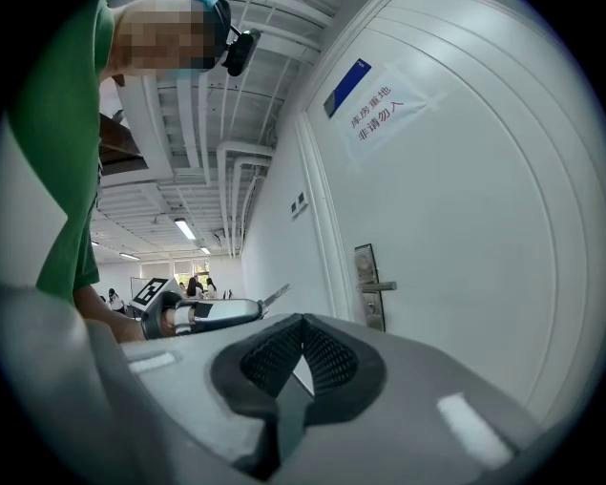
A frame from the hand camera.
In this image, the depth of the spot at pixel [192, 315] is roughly 124 millimeters.
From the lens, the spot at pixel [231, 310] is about 129 millimeters away.
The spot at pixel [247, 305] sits 132 millimeters from the camera.
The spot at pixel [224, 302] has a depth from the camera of 135 millimeters.
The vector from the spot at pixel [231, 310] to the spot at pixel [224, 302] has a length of 14 millimeters.
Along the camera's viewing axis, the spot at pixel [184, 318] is 120 millimeters out.
